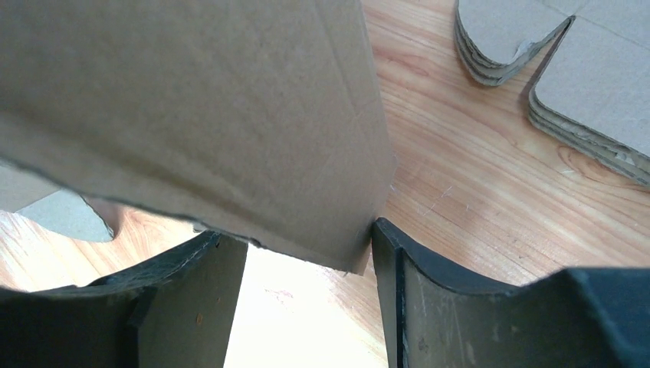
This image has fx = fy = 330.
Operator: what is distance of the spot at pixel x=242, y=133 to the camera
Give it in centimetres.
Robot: About 6.5 cm.
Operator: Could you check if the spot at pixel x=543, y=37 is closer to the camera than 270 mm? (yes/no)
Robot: Yes
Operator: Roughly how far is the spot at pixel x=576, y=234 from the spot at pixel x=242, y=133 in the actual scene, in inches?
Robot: ~6.8 in
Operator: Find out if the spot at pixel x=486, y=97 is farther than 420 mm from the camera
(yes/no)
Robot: No
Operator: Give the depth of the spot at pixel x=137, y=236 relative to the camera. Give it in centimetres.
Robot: I'd say 25.2 cm.
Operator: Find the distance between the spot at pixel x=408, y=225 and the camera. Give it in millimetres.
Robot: About 187 mm from the camera.
